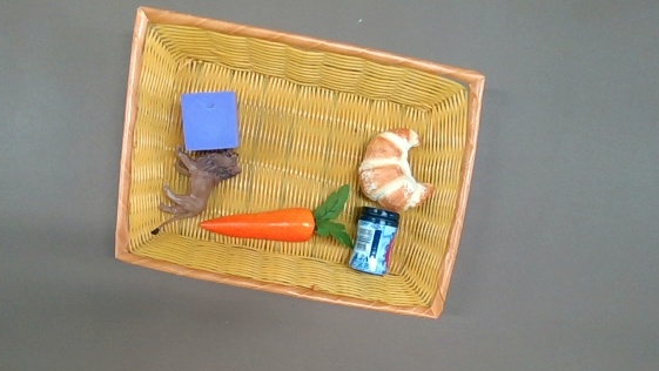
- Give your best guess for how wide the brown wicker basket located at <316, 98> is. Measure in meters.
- 0.395 m.
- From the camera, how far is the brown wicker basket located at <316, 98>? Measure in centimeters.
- 56.2 cm.
